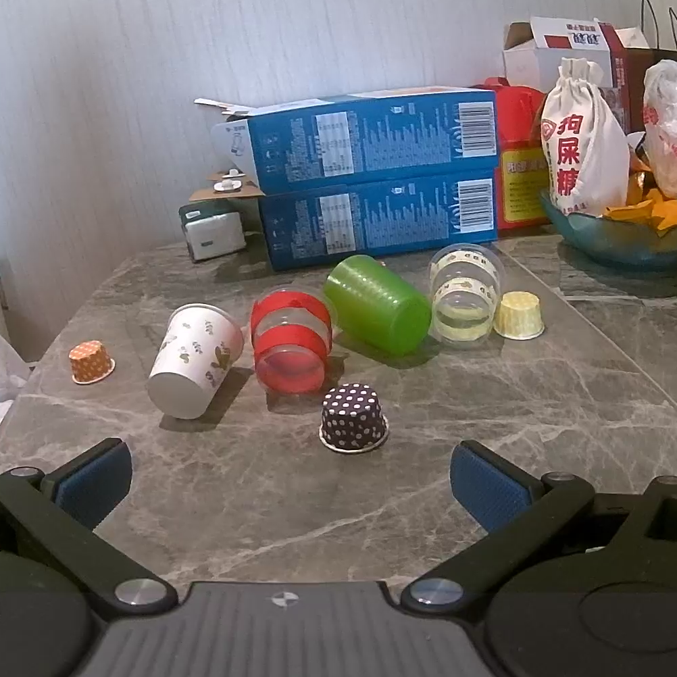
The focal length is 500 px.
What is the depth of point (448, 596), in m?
0.056
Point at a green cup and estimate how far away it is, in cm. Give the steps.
Position in the image: (378, 308)
Edge pixels: (328, 275), (423, 337)
Apparent span = √((423 - 328)² + (337 - 275)²) = 113 px
Physical span ≈ 10.0 cm
Depth = focal length × physical span / apparent span = 500 × 10.0 / 113 = 44.2 cm
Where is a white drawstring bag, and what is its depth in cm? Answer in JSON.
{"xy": [585, 143], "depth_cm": 46.4}
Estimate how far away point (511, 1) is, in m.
0.720
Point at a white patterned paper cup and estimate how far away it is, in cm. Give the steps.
Position in the image: (202, 344)
Edge pixels: (176, 418), (216, 307)
Apparent span = √((216 - 176)² + (418 - 307)²) = 118 px
Physical span ≈ 9.9 cm
Depth = focal length × physical span / apparent span = 500 × 9.9 / 118 = 41.9 cm
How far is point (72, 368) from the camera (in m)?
0.484
